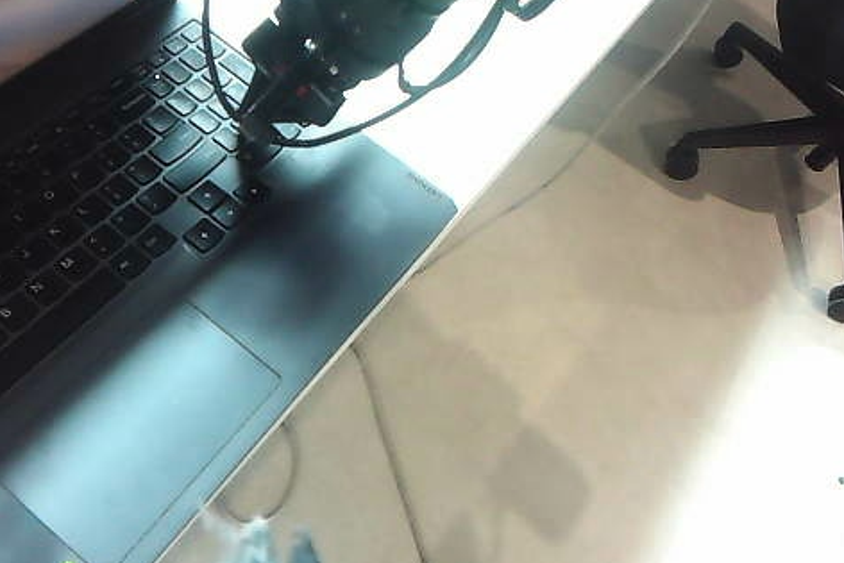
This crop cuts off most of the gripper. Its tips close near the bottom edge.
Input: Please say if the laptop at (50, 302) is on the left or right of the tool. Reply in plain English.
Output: I'm going with left.
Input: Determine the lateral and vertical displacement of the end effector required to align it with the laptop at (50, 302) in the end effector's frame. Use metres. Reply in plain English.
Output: It's 0.146 m left and 0.149 m down in the gripper's frame.
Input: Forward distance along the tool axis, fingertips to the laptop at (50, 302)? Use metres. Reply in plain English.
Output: About 0.275 m.
